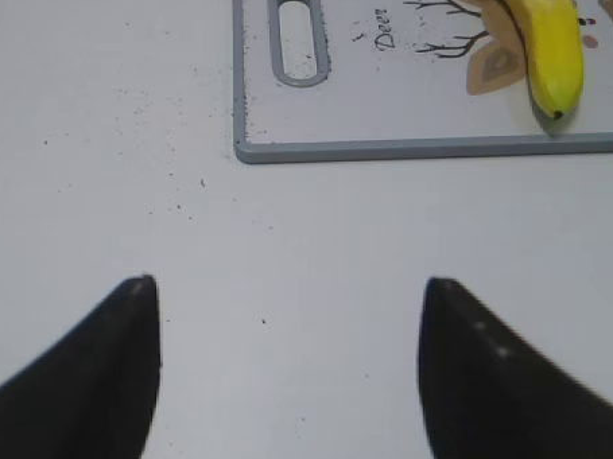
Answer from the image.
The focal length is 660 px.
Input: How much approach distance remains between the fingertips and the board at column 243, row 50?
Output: Approx. 37.3 centimeters.
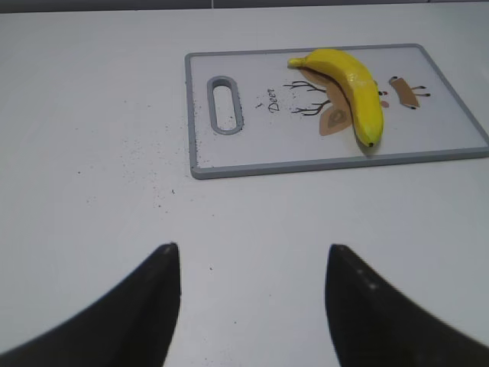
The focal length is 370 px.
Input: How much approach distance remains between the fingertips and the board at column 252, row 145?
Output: Approx. 32.5 centimeters.
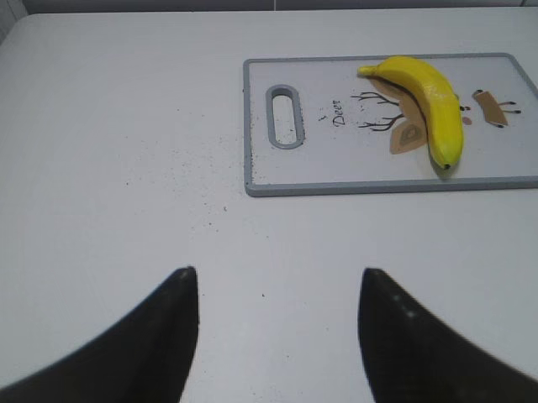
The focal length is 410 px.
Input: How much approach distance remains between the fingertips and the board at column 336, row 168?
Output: Approx. 31.5 centimeters.
